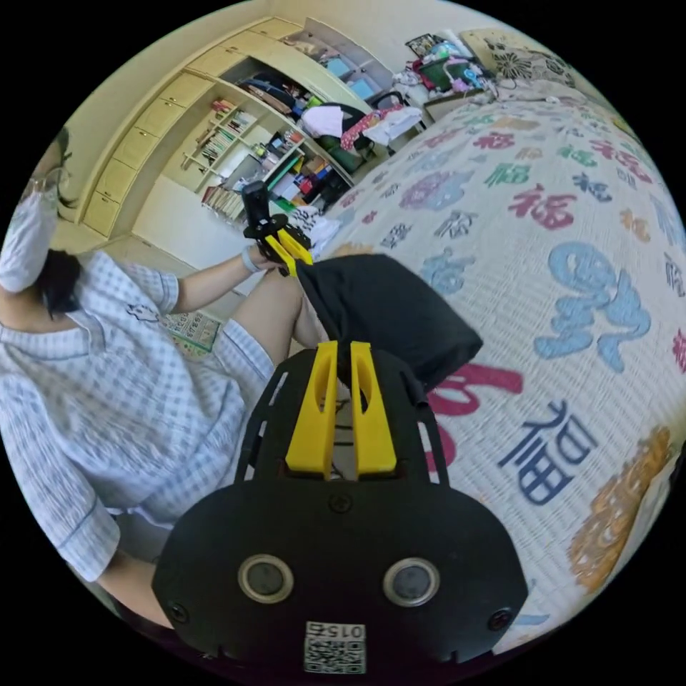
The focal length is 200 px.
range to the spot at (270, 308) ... 515 millimeters
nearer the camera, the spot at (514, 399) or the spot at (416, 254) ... The spot at (514, 399)
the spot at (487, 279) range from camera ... 209 millimeters
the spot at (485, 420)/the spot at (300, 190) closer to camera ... The spot at (485, 420)
